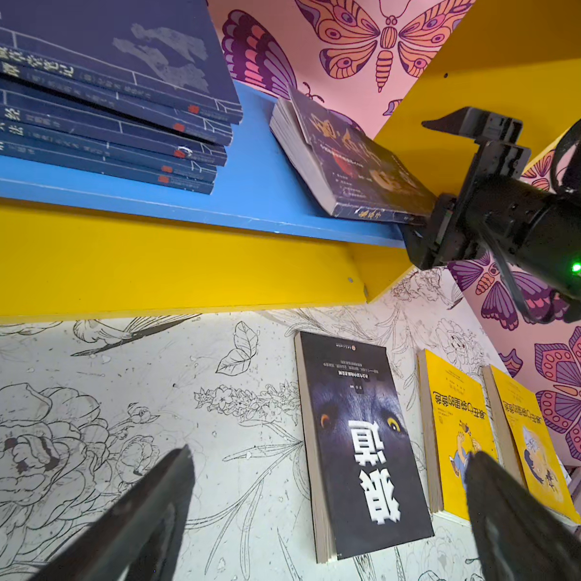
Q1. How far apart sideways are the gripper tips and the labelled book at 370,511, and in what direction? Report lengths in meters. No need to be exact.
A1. It comes to 0.04 m to the right.

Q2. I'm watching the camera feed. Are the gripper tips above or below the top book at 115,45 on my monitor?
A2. The gripper tips appear below the top book at 115,45 in the frame.

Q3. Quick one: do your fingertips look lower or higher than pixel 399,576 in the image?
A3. The fingertips are higher in the image.

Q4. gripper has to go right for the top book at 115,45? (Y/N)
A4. N.

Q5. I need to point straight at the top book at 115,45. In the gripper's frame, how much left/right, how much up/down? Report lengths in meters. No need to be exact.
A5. Shift 0.12 m to the left and 0.12 m up.

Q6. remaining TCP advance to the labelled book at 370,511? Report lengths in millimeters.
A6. Roughly 129 mm ahead of the tips.

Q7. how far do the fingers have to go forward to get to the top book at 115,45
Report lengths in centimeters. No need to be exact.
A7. 16 cm ahead.

